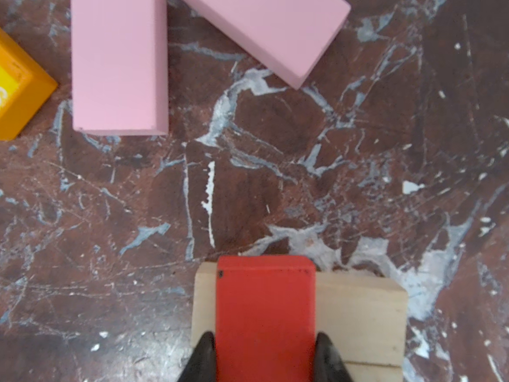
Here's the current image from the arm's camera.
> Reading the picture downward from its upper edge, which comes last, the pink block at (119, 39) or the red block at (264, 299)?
the red block
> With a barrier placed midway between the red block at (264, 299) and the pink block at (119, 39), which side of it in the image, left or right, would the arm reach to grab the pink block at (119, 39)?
left
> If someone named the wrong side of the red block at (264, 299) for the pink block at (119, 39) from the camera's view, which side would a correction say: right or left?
left
